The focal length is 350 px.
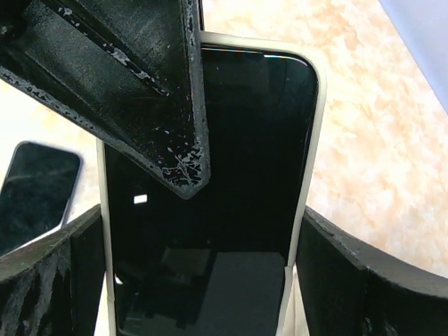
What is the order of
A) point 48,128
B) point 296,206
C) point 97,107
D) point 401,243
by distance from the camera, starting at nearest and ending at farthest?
point 97,107 < point 296,206 < point 48,128 < point 401,243

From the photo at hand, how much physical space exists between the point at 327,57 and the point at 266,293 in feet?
1.399

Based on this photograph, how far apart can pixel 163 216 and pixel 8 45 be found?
7.2cm

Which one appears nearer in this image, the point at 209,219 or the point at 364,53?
the point at 209,219

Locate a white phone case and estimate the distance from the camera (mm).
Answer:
[316,127], 118 mm

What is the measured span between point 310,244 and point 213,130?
0.050 metres

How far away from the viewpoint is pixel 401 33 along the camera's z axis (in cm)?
52.9

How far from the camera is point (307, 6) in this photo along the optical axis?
49.3 cm

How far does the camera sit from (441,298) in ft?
0.175

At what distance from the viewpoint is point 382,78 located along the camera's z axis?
1.674 feet

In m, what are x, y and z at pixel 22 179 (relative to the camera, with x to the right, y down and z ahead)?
(-0.216, 0.012, 0.365)

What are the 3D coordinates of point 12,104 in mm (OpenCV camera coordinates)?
(-236, -71, 378)

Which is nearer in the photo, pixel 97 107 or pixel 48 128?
pixel 97 107

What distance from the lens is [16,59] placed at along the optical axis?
9.3cm

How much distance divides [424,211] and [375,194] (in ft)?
0.270

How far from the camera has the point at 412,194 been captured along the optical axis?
49.8 cm

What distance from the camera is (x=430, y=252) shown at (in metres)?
0.493

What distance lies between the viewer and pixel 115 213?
127 millimetres
